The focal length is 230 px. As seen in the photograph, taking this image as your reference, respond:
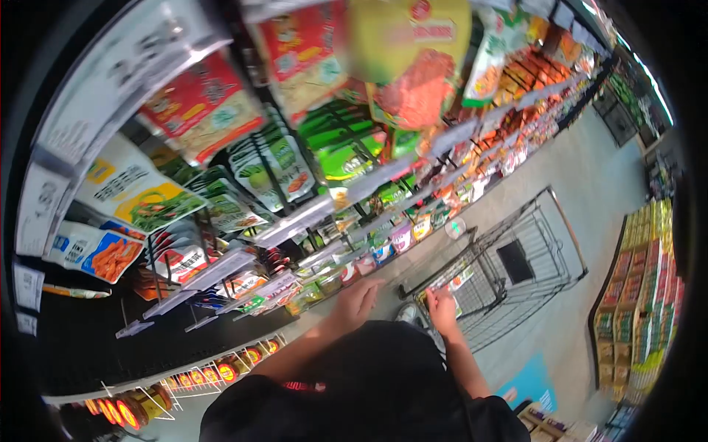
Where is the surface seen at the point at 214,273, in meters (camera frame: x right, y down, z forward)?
(-0.160, 0.057, 0.241)

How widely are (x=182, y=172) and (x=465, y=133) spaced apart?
0.387 metres

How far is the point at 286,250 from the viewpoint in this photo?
88.0 centimetres

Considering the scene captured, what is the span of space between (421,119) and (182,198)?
11.45 inches

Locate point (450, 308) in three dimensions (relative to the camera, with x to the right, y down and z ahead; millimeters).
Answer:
(272, 212, 510)

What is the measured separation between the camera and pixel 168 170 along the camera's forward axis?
0.199 meters

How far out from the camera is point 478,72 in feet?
0.618

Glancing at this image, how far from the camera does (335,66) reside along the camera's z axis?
7.01 inches

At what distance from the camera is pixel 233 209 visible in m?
0.347

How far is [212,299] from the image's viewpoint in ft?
1.679

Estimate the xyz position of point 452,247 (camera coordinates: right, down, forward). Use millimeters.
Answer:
(795, 156, 1540)

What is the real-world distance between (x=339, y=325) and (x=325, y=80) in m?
0.396

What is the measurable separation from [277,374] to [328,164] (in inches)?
16.02

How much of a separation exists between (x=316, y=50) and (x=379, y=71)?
0.256ft

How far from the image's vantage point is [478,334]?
2.606 feet

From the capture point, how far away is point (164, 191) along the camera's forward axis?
0.165 metres

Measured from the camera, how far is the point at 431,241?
4.961ft

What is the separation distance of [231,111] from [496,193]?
1.883m
